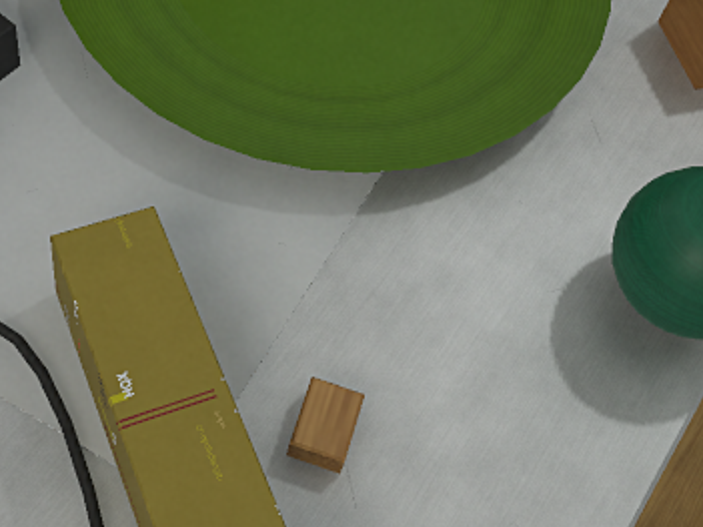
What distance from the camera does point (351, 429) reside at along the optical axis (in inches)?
18.45

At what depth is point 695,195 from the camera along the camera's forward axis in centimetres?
48.0

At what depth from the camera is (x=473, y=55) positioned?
572 millimetres

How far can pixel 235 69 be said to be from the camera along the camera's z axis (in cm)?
55.0

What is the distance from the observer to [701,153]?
572 millimetres
